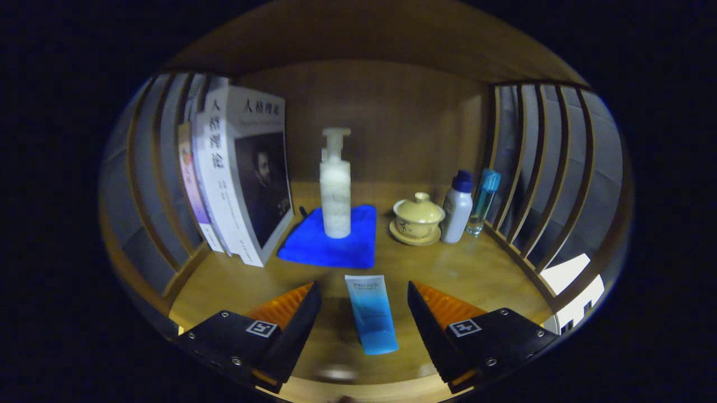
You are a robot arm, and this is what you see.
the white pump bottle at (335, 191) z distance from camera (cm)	23.1
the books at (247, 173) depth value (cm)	18.0
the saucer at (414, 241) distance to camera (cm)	26.5
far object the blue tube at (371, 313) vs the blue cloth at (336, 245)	blue cloth
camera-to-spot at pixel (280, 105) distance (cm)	22.9
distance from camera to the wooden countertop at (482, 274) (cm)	21.1
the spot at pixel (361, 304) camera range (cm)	17.0
